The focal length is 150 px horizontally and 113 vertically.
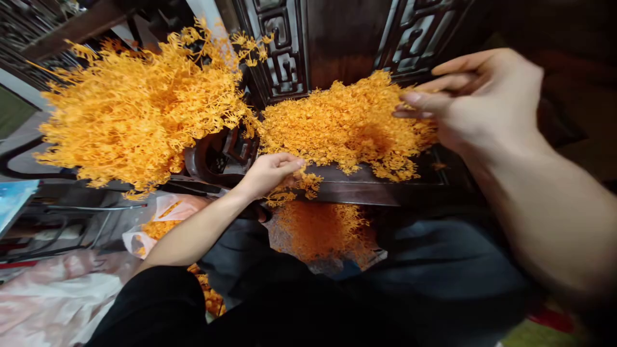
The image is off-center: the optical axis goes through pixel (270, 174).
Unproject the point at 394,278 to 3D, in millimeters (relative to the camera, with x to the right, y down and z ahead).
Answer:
(233, 258, 283)

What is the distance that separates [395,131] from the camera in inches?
15.08

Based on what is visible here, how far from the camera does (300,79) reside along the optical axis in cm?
49.7

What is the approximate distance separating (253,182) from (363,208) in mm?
515

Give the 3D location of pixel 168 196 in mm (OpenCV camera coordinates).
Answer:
(-442, 131, 658)

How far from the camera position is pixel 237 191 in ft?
0.772

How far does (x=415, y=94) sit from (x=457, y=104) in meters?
0.055

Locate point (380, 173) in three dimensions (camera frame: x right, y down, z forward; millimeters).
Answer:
(293, 0, 400)

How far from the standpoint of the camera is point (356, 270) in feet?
1.736

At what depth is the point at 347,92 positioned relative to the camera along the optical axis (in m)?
0.433

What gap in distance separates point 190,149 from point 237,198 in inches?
6.46

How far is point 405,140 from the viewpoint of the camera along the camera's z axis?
1.313ft

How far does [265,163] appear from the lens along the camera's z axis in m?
0.243

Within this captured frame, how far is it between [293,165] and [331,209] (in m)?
0.374

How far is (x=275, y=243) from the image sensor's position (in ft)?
2.315

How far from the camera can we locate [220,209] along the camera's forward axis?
236mm

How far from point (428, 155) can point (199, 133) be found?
0.564 m
